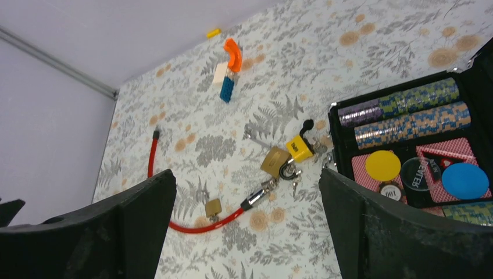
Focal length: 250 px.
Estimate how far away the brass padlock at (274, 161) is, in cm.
49.1
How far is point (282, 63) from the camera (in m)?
0.620
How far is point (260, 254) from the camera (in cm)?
47.0
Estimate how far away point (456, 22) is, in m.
0.445
